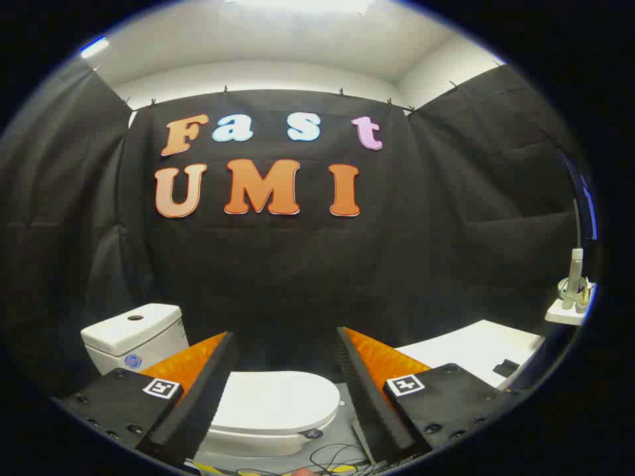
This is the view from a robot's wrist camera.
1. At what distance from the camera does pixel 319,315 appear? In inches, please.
42.4
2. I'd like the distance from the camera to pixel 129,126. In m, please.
0.880
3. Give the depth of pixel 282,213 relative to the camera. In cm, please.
106.7
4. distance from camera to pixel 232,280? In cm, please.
98.8
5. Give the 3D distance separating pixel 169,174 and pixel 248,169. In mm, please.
466
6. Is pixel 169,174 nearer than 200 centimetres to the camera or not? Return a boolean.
True
